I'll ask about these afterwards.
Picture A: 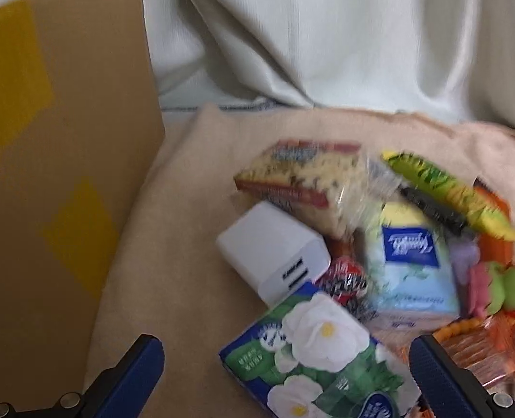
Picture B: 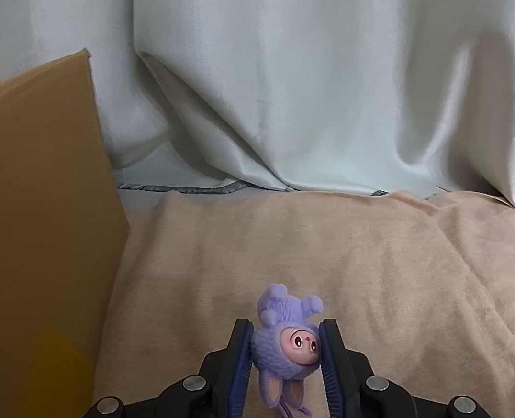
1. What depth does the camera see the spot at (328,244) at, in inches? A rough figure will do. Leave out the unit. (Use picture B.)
9
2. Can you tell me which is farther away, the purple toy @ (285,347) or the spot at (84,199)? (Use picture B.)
spot at (84,199)
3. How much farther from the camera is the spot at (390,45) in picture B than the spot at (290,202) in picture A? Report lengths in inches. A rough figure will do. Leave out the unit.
4
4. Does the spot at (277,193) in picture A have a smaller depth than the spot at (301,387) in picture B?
No
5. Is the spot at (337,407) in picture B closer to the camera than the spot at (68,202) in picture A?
Yes
